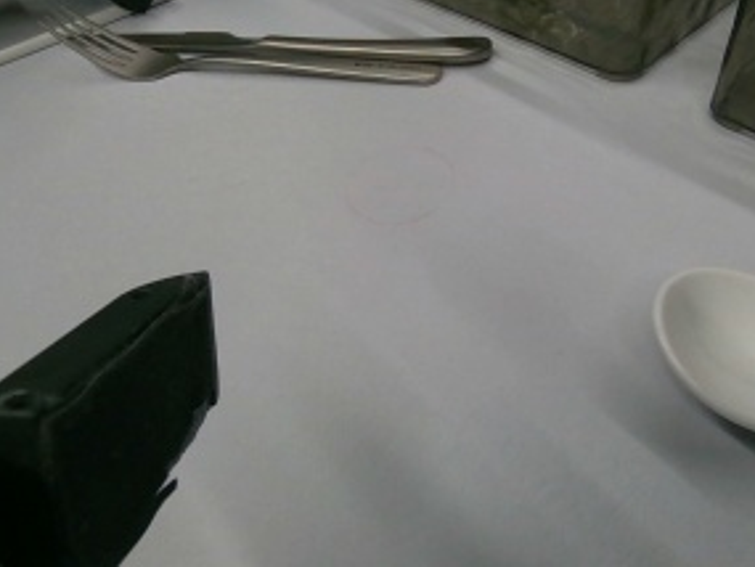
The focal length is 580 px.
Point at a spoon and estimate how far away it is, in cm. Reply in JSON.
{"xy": [716, 303], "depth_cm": 14.4}
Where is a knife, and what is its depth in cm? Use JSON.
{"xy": [438, 49], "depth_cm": 24.6}
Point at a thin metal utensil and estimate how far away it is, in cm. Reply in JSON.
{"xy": [123, 56], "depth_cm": 28.2}
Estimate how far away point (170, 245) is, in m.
0.198
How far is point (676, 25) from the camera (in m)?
0.224
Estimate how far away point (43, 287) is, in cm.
19.3
